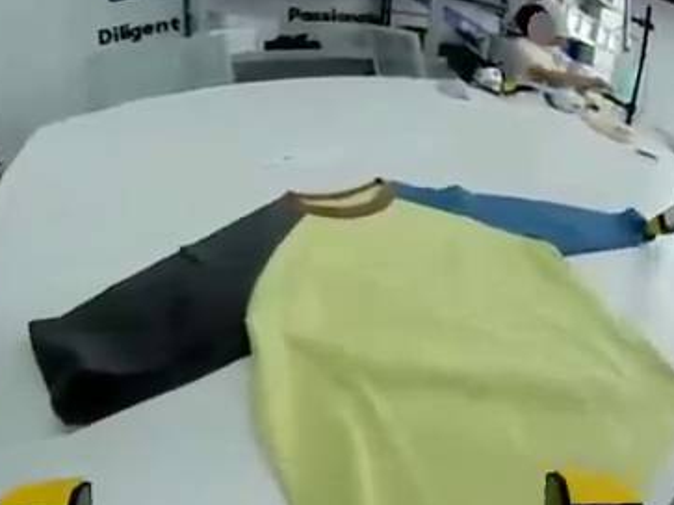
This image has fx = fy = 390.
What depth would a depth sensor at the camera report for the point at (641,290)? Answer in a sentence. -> Relative to the camera, the point at (641,290) sits at a depth of 37.2 centimetres.
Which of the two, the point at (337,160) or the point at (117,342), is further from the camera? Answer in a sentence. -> Ranking the point at (337,160) and the point at (117,342) by depth, the farther comes out as the point at (337,160).
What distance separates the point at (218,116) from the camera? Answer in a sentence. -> The camera is separated from the point at (218,116) by 73.6 centimetres.
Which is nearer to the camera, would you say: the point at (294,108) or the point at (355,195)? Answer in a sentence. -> The point at (294,108) and the point at (355,195) differ in depth, and the closer of them is the point at (355,195).
